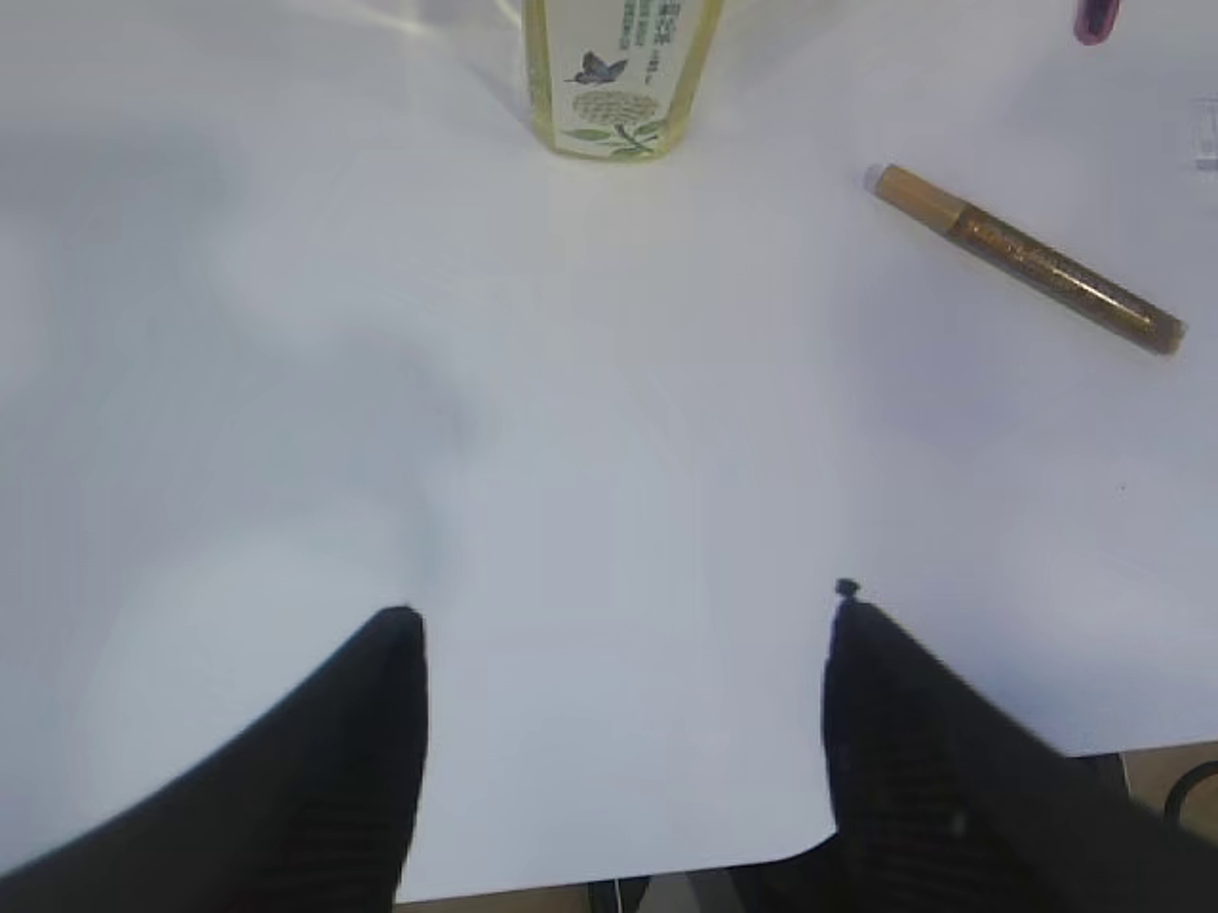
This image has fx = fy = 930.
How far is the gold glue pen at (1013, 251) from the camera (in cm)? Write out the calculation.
Physical size ≈ 13.4 cm
Opposite edges: (869, 171), (1179, 344)
Size in pixels = √((1179 - 869)² + (344 - 171)²) = 355 px
Distance from the camera = focal length · physical size / size in pixels = 930 · 13.4 / 355 = 35.1 cm
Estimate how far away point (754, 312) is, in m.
0.36
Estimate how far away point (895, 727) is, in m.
0.10
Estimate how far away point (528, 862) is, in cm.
33.3
